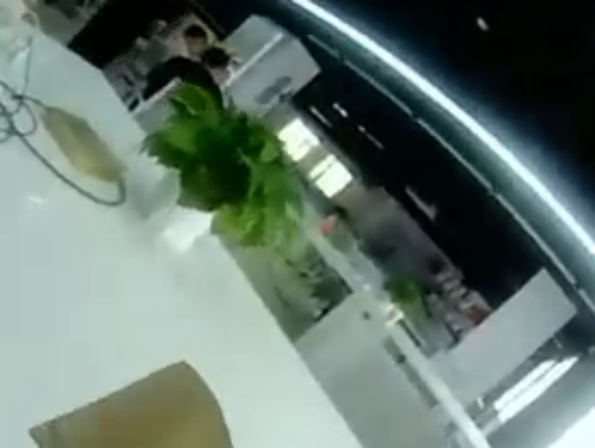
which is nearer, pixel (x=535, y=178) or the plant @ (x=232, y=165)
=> the plant @ (x=232, y=165)
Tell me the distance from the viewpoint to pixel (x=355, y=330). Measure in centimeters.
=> 116 centimeters
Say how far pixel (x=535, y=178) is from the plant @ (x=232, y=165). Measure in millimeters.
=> 3639 millimeters
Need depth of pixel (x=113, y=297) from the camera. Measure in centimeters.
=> 60 centimeters
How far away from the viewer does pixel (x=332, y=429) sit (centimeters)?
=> 88 centimeters
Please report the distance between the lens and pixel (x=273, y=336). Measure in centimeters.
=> 104 centimeters
